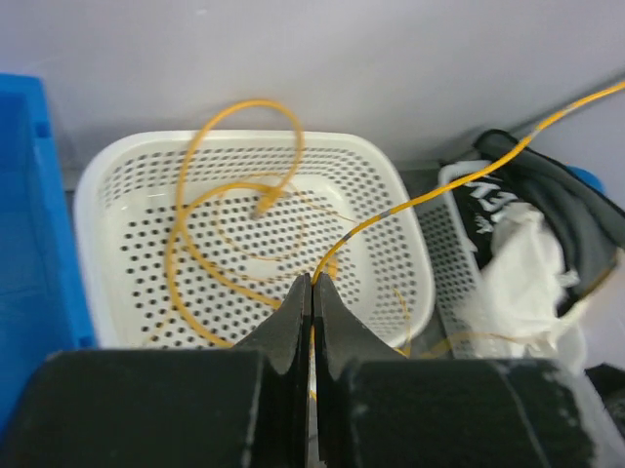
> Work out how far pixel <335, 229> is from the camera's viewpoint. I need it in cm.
50.0
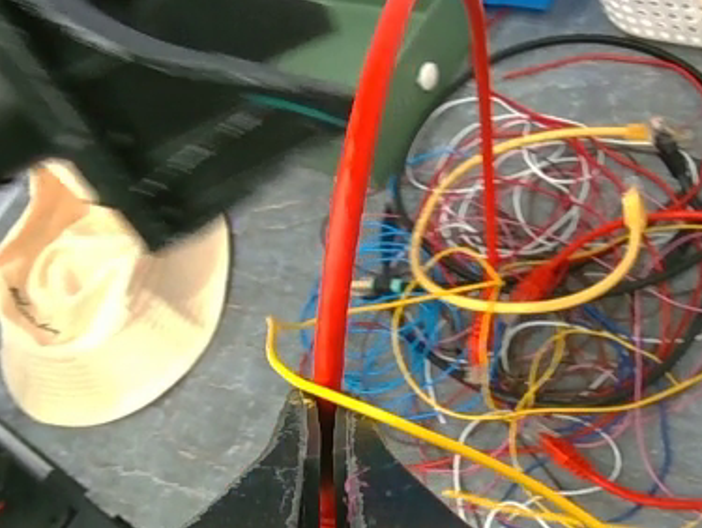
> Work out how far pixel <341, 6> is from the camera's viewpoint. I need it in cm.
72.1
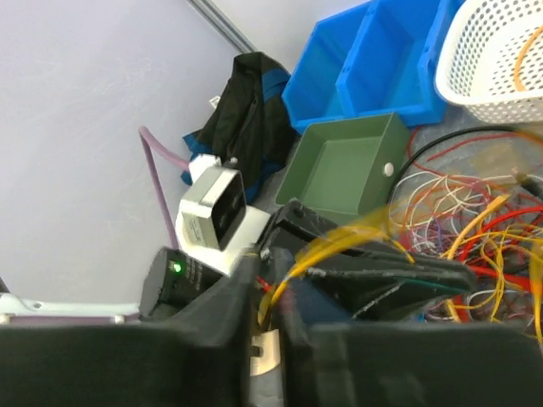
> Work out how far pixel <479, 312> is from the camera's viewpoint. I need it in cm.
42.6
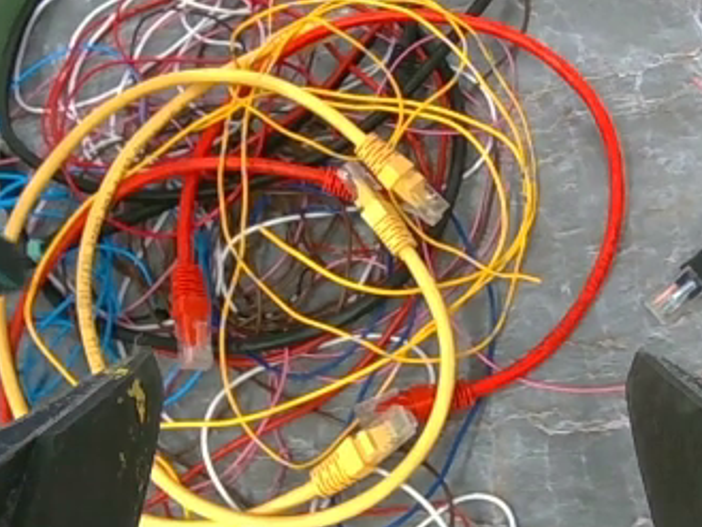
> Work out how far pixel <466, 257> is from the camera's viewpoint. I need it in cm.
33.9
